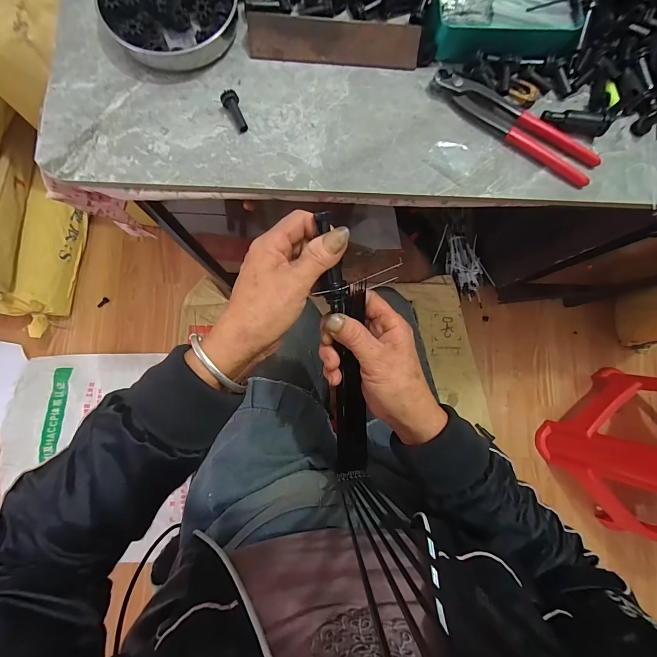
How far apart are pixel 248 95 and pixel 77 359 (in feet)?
3.67

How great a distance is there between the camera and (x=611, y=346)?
3.686 feet

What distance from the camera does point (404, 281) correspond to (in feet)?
3.72

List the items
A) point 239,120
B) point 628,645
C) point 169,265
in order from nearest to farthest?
1. point 628,645
2. point 239,120
3. point 169,265

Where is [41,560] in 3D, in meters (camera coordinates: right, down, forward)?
(-0.173, 0.140, 0.194)

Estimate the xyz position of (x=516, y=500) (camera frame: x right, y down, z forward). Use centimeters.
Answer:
(16.0, 14.6, 27.3)

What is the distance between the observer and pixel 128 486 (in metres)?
0.21

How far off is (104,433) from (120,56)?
392 millimetres

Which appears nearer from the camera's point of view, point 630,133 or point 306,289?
point 306,289

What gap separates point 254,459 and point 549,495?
1146 mm

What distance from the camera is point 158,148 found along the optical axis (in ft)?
1.10

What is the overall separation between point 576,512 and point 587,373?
47.4 cm

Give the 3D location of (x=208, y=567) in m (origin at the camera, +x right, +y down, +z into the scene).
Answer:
(-0.083, 0.165, 0.222)

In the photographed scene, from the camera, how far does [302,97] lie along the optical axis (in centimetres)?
34.9

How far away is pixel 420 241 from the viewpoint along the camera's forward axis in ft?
3.68

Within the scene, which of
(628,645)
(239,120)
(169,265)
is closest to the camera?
(628,645)

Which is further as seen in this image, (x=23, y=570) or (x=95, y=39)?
(x=95, y=39)

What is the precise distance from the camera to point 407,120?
35.1cm

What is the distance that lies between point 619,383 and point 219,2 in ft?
4.41

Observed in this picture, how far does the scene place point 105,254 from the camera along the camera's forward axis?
43.71 inches

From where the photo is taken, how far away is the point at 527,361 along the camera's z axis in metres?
1.13

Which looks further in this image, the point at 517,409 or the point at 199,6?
the point at 517,409

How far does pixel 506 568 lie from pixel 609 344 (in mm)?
1260
